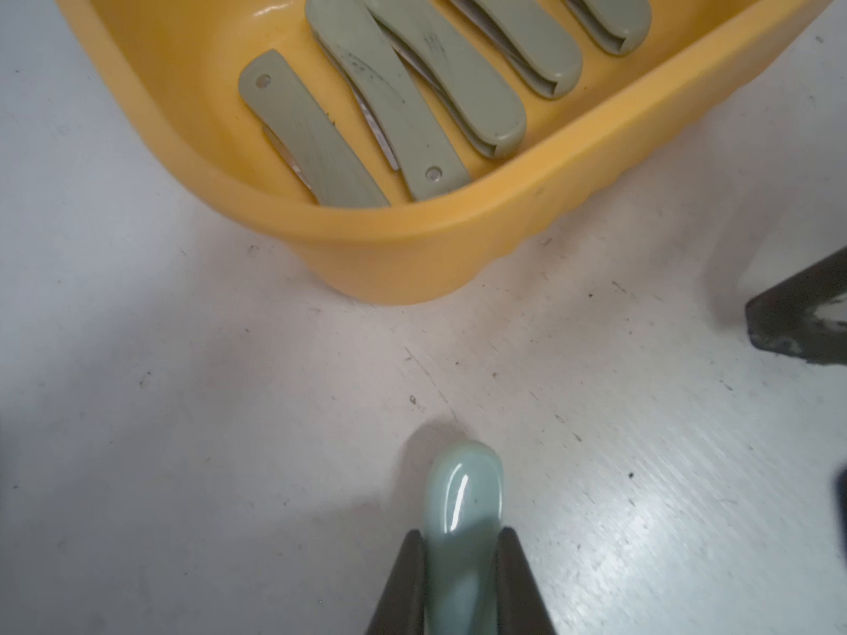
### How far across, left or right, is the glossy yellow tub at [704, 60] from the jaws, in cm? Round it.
Maybe 5 centimeters right.

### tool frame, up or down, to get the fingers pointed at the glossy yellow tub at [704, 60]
Move the gripper up.

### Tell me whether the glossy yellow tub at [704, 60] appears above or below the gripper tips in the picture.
The glossy yellow tub at [704, 60] appears above the gripper tips in the picture.

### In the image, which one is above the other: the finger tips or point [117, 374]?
In the image, point [117, 374] is above the finger tips.

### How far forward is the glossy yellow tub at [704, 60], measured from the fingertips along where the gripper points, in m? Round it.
About 0.03 meters along the axis.

